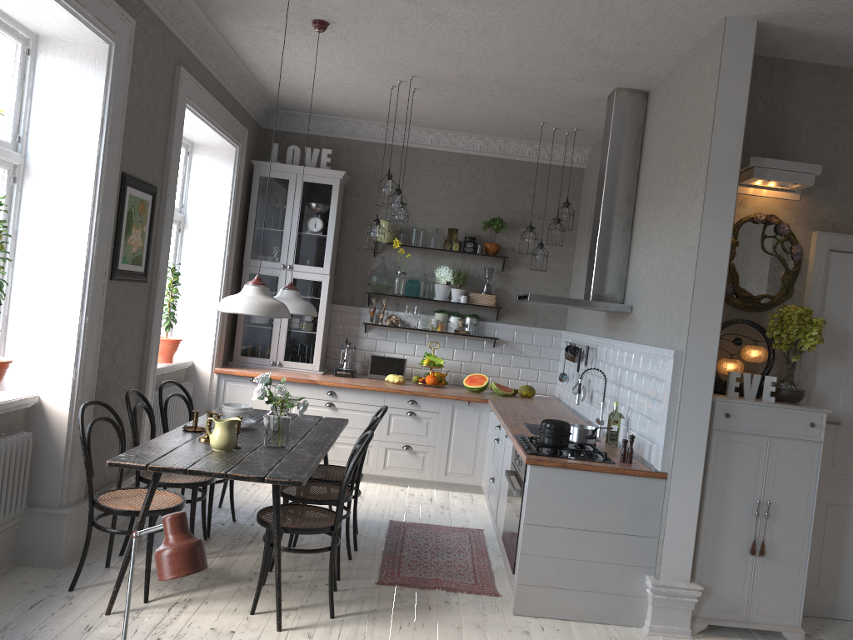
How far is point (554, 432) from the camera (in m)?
4.127
